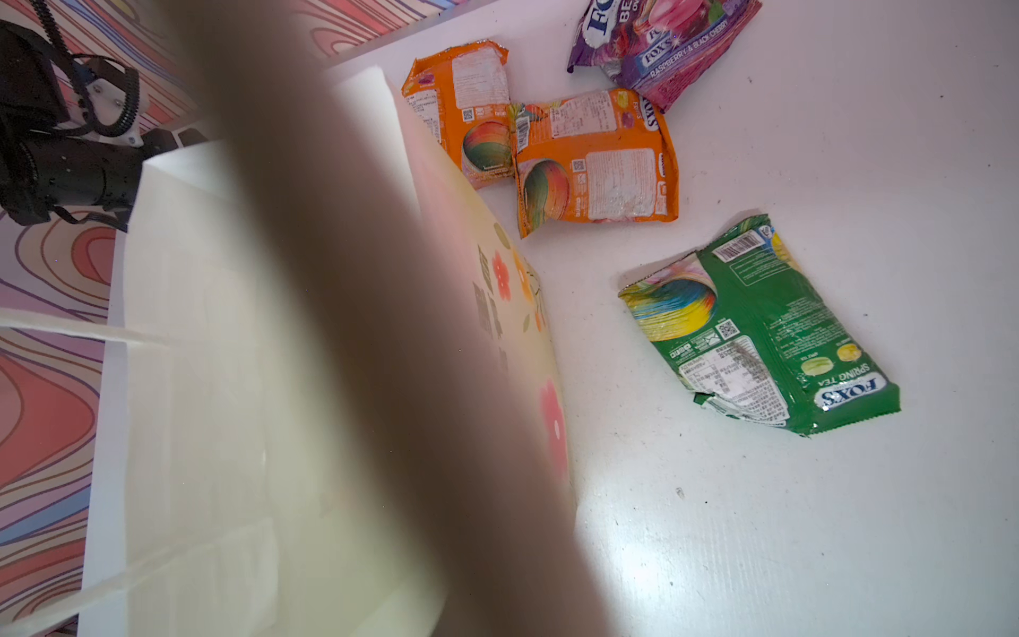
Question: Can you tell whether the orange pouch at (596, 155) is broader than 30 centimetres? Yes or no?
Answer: No

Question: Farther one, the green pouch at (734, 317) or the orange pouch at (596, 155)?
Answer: orange pouch

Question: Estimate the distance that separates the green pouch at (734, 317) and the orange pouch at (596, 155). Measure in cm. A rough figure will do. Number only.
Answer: 17

